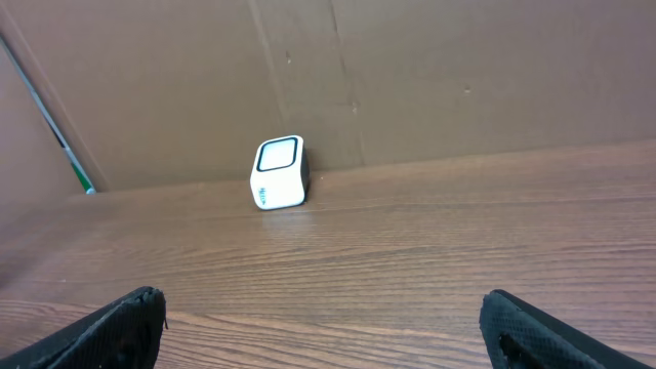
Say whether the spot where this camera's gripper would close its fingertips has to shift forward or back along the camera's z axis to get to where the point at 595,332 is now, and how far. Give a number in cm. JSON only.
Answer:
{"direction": "forward", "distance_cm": 16.6}

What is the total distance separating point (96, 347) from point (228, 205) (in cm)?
59.7

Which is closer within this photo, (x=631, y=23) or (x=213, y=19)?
(x=631, y=23)

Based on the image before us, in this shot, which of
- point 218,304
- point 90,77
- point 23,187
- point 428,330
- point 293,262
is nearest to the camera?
point 428,330

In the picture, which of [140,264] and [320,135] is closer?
[140,264]

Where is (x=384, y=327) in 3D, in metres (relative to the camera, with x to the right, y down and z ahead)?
(0.056, 0.135, 0.310)

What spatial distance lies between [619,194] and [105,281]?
713mm

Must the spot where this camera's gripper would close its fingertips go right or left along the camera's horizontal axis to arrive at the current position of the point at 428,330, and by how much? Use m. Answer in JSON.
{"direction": "right", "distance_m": 0.093}

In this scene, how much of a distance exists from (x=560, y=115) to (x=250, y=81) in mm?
546

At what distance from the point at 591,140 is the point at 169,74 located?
79.8 cm

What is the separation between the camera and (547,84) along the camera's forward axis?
1.670ft

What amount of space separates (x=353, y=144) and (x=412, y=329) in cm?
41.2

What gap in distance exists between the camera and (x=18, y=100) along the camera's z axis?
0.890 m

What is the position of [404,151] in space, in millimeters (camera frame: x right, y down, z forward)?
(150, -61, 630)

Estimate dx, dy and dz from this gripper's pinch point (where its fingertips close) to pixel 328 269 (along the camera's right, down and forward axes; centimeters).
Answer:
(0.4, 7.0, 31.0)

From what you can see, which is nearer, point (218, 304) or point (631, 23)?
point (218, 304)

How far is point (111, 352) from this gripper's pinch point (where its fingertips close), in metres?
0.052

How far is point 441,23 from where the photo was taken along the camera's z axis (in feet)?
1.678

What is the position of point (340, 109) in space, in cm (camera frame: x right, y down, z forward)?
(3.0, -13.9, 62.7)

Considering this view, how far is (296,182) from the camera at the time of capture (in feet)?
1.825

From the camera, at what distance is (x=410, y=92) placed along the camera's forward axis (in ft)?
1.889

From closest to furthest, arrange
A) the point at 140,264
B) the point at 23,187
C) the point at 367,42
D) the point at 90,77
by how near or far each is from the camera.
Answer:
the point at 140,264
the point at 367,42
the point at 90,77
the point at 23,187

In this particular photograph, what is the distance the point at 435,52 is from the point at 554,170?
0.836 ft

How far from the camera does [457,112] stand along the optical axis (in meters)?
0.569

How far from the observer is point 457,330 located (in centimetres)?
29.0

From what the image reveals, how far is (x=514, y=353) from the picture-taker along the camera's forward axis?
0.080 metres

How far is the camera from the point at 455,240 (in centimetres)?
39.8
